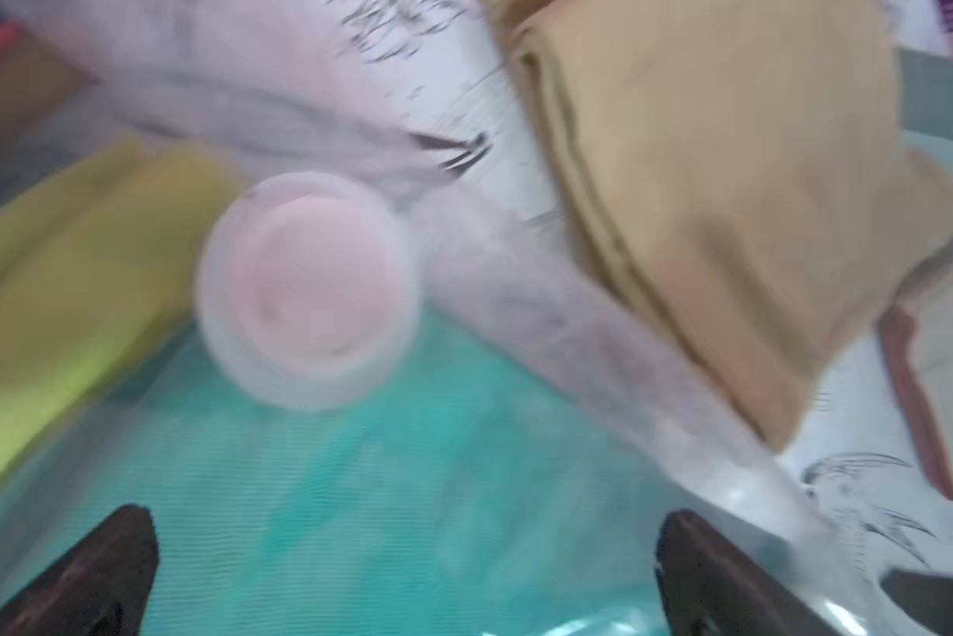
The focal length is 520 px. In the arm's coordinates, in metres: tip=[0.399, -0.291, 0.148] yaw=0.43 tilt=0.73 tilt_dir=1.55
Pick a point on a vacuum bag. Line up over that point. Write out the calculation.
Vacuum bag: pixel (256, 53)
Where the gripper would land: (293, 429)
Offset right in the picture ~ -0.023 m
Offset up in the picture ~ 0.152 m
Picture right, in the arm's axes = (cos(yaw), sin(yaw)) = (cos(0.43), sin(0.43)) = (0.909, 0.417)
Picture up, in the arm's axes = (-sin(yaw), cos(yaw)) = (-0.417, 0.909)
Move = offset right * picture right + offset up * picture up = -0.023 * (0.909, 0.417) + 0.152 * (-0.417, 0.909) = (-0.084, 0.129) m
Target = tip + move = (0.399, -0.291) + (-0.084, 0.129) = (0.315, -0.162) m
Distance to move = sqrt((-0.084)**2 + 0.129**2) = 0.154 m
Lined up already (within 0.02 m)? 0.154 >= 0.02, so no
